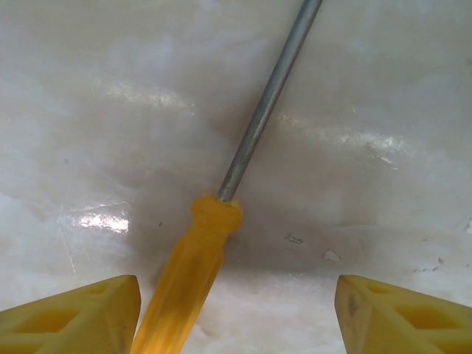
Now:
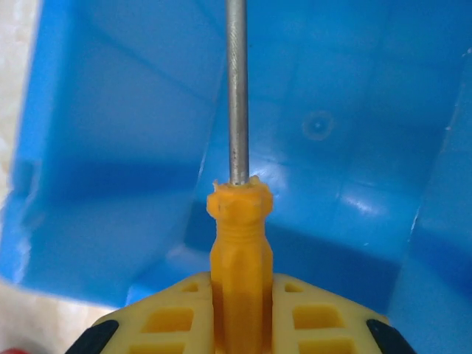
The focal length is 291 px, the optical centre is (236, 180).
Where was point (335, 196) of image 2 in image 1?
out of view
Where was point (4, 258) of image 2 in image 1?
out of view
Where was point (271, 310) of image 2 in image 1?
on the gripper
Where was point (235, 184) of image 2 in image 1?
moved
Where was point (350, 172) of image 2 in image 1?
out of view
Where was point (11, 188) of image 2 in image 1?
out of view
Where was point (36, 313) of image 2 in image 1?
out of view
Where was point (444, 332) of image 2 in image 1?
out of view
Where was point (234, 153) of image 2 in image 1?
moved
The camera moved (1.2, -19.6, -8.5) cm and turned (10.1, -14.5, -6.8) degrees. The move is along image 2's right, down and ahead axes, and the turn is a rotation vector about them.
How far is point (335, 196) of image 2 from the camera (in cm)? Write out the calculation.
Match in image 1: out of view, so can't triangulate
Depth by eye ≈ 16.4 cm
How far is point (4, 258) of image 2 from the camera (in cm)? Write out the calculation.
Match in image 1: out of view, so can't triangulate
Depth by eye ≈ 8.2 cm
